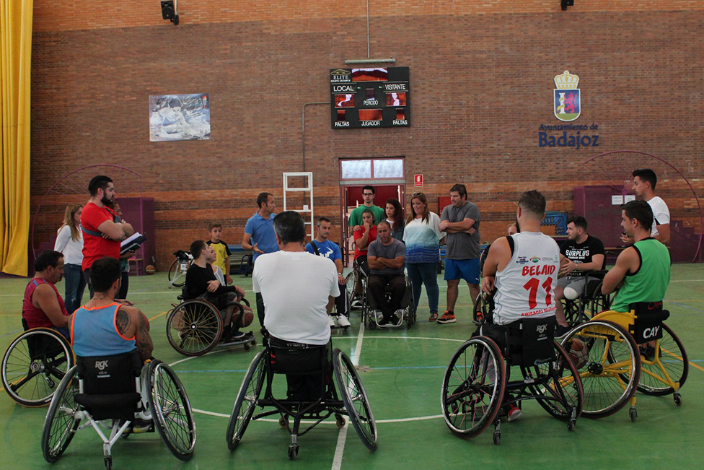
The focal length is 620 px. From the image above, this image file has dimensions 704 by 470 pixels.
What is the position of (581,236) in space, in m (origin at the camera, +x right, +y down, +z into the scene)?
(2.37, 0.02, 6.36)

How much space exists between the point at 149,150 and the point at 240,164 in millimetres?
2334

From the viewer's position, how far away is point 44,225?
15943mm

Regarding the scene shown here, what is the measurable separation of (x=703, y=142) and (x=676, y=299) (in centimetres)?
770

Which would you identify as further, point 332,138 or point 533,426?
point 332,138

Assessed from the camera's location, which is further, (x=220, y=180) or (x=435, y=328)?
(x=220, y=180)

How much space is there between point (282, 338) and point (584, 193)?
499 inches

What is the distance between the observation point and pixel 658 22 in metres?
15.0

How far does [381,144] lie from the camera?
15335 mm

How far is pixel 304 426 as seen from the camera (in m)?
4.01

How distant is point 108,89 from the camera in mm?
15623

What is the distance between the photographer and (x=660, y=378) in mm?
4200

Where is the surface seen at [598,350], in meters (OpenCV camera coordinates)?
(1.76, 0.82, 4.39)

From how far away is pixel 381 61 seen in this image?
15.1 meters

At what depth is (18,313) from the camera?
9325mm

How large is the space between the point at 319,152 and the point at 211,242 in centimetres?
609

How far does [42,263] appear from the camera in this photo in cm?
472

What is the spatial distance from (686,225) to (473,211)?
10393 mm

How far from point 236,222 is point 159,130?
303 cm

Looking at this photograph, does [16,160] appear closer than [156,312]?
No

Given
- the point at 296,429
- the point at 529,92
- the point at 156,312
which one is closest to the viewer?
the point at 296,429

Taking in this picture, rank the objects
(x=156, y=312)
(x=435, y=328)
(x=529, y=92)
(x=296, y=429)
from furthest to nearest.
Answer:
(x=529, y=92), (x=156, y=312), (x=435, y=328), (x=296, y=429)

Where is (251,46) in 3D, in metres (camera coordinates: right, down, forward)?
(-2.52, -4.70, 15.42)
